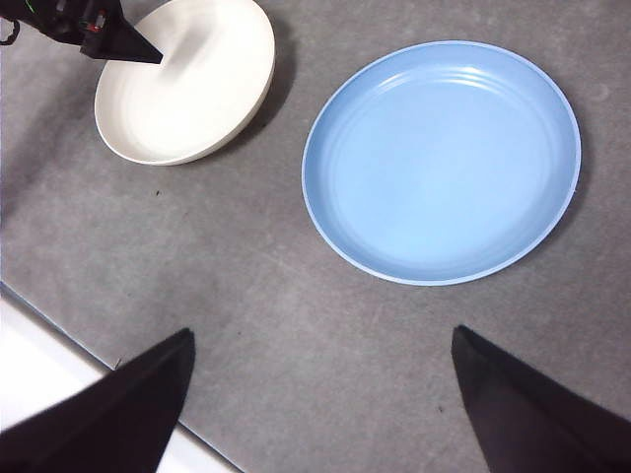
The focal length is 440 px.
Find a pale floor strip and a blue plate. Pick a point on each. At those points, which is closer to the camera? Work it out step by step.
Pale floor strip: at (39, 375), depth ≈ 39.7 cm
Blue plate: at (443, 163), depth ≈ 34.9 cm
Depths: 34.9 < 39.7
Closer to the camera: blue plate
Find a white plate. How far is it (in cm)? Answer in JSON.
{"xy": [187, 85], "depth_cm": 45.9}
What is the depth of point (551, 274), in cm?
30.3
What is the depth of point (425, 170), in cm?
35.1
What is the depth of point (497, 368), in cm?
9.6
